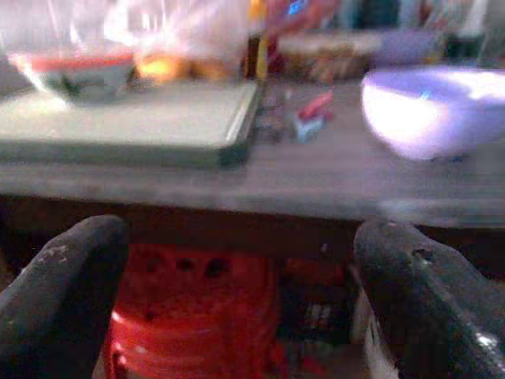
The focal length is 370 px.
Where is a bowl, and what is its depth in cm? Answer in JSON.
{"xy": [76, 78], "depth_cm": 43.0}
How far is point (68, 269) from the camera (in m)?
0.068
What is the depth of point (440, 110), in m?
0.287
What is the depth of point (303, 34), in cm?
64.9
